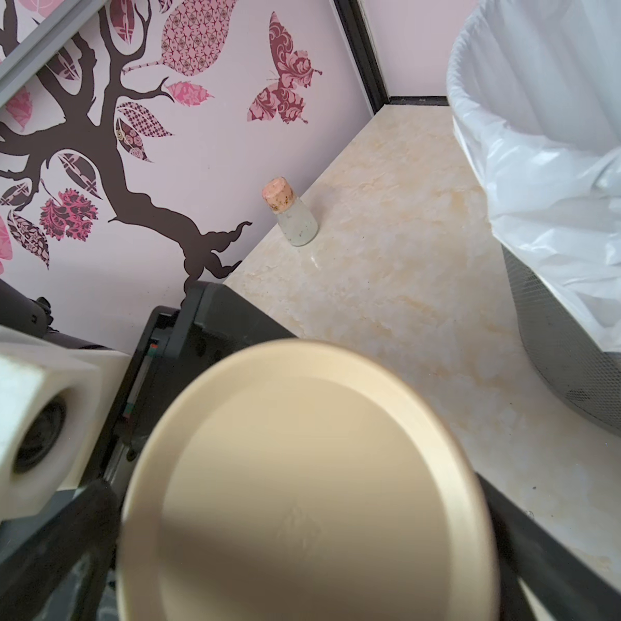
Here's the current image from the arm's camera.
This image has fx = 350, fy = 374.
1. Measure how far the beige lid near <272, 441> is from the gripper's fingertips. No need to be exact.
0.02 m.
